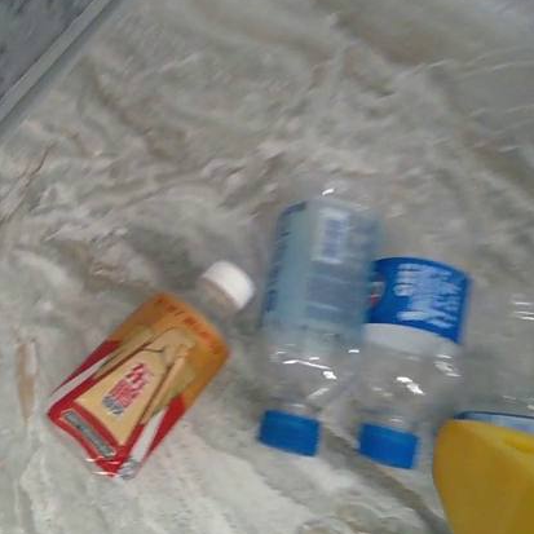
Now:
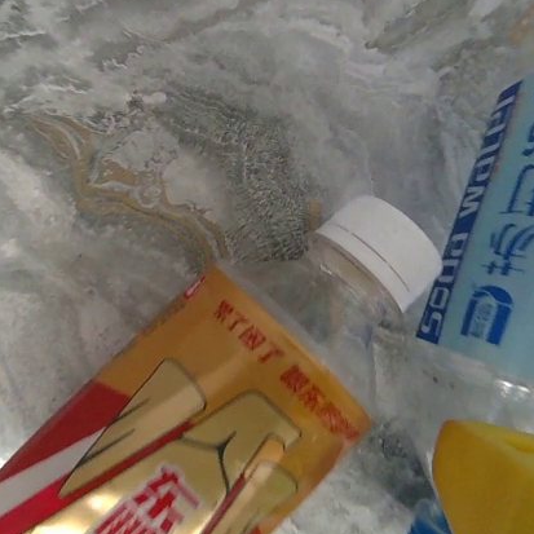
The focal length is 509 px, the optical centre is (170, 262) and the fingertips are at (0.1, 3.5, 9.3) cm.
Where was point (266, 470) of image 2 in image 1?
[182, 360]
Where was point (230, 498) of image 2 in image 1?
[168, 372]
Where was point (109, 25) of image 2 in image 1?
[97, 199]
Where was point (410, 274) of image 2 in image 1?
[239, 289]
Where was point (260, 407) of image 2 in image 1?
[177, 333]
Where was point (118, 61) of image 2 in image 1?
[102, 215]
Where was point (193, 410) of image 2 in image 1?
[148, 338]
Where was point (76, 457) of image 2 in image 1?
[99, 365]
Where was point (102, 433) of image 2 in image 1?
[110, 355]
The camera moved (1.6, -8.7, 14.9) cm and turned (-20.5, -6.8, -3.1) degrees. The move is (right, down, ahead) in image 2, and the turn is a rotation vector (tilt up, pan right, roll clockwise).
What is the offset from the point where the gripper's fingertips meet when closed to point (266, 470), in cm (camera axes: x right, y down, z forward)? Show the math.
Same point in image 1: (182, 360)
Lens distortion: small
With the camera's turn undone = (182, 360) rotated by (20.5, 6.8, 3.1) degrees = (243, 178)
Parallax in y = 178 - 470 = -292 px
Pixels from centre = 178 - 262 = -84 px
Depth = (focal length · move down - pixels from centre · move ahead) / parallax = (509 · (-8.7) - (-84) · 14.9) / (-292) = (-4428.3 - (-1251.6)) / (-292) = -3176.7 / (-292) = 10.9 cm
Right of the camera = (x - centre x) · depth / focal length = (266 - 170) · 10.9 / 509 = 2.1 cm
Down from the camera = (y - centre y) · depth / focal length = (470 - 262) · 10.9 / 509 = 4.5 cm
Offset = (right, down, depth) - fingertips = (2.1, 4.5, 10.9) - (0.1, 3.5, 9.3) = (2.0, 1.0, 1.6) cm
Would closing now pinch that exact spot? maybe
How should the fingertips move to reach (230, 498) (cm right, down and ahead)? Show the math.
Same point in image 1: (168, 372)
Lens distortion: small
With the camera's turn undone = (168, 372) rotated by (20.5, 6.8, 3.1) degrees = (228, 189)
Parallax in y = 189 - 498 = -309 px
Pixels from centre = 189 - 262 = -73 px
Depth = (focal length · move down - pixels from centre · move ahead) / parallax = (509 · (-8.7) - (-73) · 14.9) / (-309) = (-4428.3 - (-1087.7)) / (-309) = -3340.6 / (-309) = 10.8 cm
Right of the camera = (x - centre x) · depth / focal length = (230 - 170) · 10.8 / 509 = 1.3 cm
Down from the camera = (y - centre y) · depth / focal length = (498 - 262) · 10.8 / 509 = 5.0 cm
Offset = (right, down, depth) - fingertips = (1.3, 5.0, 10.8) - (0.1, 3.5, 9.3) = (1.2, 1.5, 1.5) cm
Would closing now pinch that exact spot? no
